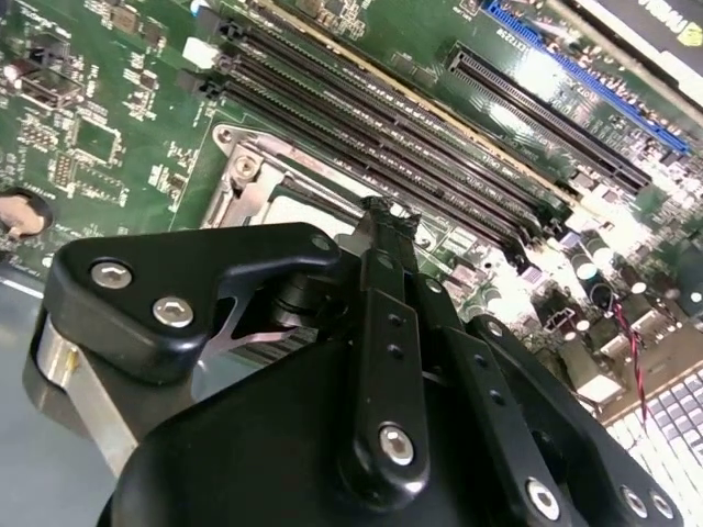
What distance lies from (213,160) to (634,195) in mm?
165

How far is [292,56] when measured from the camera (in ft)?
0.482

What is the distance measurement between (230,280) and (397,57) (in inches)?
4.13

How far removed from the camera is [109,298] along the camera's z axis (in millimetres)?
68

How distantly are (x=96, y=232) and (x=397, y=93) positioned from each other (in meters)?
0.148

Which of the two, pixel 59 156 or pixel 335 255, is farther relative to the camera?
pixel 59 156

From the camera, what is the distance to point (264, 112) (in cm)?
15.9

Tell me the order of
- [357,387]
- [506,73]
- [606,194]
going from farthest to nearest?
1. [606,194]
2. [506,73]
3. [357,387]

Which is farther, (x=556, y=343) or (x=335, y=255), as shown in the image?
(x=556, y=343)

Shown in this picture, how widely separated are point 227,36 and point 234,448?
0.125 meters

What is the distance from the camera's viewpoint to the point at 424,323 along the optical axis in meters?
0.107

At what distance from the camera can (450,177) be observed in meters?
0.172

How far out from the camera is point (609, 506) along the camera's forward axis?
7.5 cm

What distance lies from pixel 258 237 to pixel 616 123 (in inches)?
5.48

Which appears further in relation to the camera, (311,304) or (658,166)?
(658,166)

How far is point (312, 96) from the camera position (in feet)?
0.509

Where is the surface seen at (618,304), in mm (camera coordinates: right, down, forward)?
(115, 19, 185)

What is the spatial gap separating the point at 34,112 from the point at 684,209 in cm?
26.4

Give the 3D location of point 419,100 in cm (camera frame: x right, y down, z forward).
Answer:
(2.5, -5.7, 15.4)

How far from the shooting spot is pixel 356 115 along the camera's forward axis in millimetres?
160

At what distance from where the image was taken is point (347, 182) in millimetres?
176

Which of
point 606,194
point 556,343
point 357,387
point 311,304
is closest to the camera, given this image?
point 357,387

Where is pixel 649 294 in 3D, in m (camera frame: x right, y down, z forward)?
(0.135, 0.015, 0.194)
